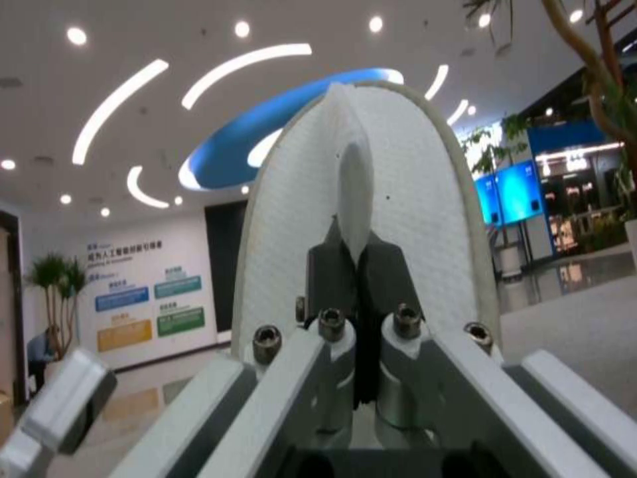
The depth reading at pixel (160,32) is 3.35 meters.
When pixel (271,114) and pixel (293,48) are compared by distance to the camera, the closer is pixel (293,48).
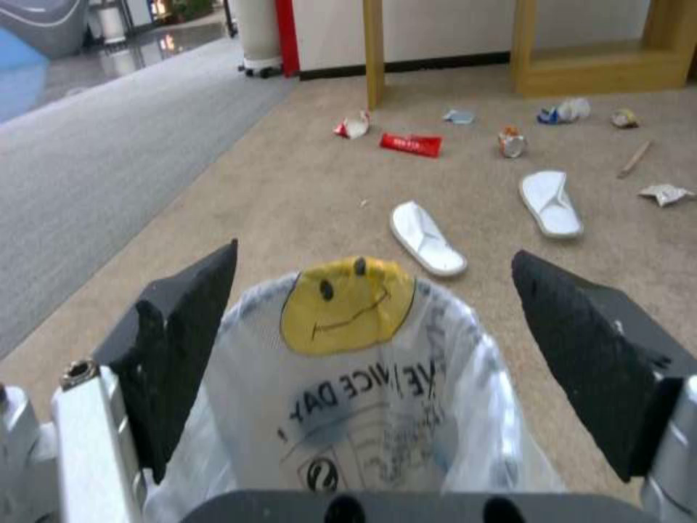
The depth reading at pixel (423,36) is 2.01 meters.
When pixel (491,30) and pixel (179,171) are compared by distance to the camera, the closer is pixel (179,171).
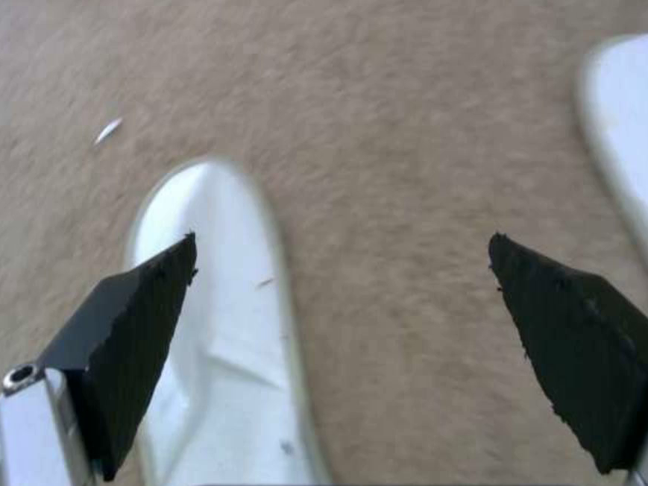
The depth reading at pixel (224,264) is 0.22 meters.
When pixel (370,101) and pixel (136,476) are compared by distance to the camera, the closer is pixel (136,476).
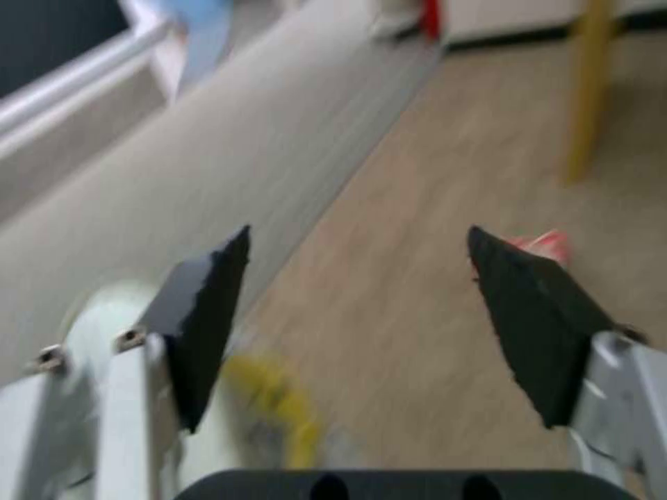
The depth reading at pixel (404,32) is 1.73 meters.
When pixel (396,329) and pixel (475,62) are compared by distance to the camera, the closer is pixel (396,329).
